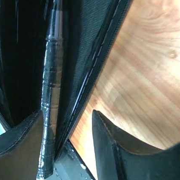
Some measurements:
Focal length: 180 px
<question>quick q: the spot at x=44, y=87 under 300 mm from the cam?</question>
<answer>yes</answer>
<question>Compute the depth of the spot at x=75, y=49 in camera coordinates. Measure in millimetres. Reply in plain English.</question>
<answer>The camera is 143 mm from the spot at x=75, y=49.</answer>
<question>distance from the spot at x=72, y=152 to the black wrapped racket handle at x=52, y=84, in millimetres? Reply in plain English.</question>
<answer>~102 mm</answer>
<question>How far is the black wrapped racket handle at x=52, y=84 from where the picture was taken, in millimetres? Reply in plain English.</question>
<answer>Around 146 mm.</answer>
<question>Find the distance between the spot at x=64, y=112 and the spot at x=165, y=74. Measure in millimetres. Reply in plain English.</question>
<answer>roughly 91 mm</answer>
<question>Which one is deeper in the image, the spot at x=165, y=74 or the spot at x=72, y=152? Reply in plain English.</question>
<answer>The spot at x=72, y=152, I'd say.</answer>
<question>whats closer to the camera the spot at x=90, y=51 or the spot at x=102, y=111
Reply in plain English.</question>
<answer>The spot at x=90, y=51 is closer.</answer>
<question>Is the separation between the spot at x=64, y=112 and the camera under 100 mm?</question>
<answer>no</answer>
